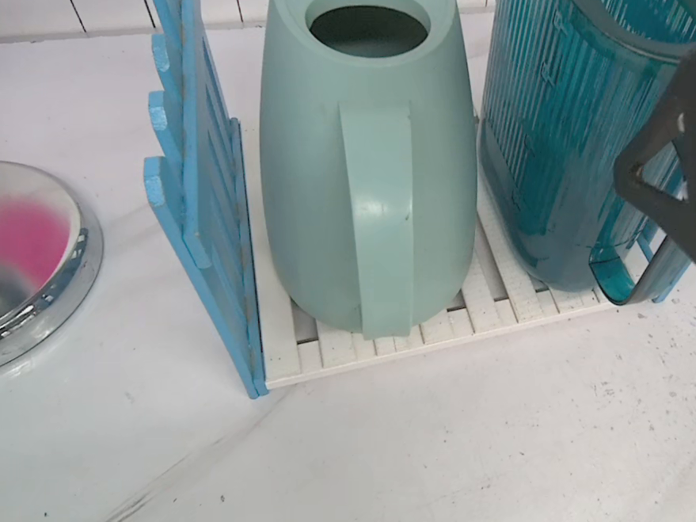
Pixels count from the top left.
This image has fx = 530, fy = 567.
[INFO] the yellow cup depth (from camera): Yellow cup not found.
[INFO] dist the surface at (283, 18) to the surface at (408, 81): 5 cm.
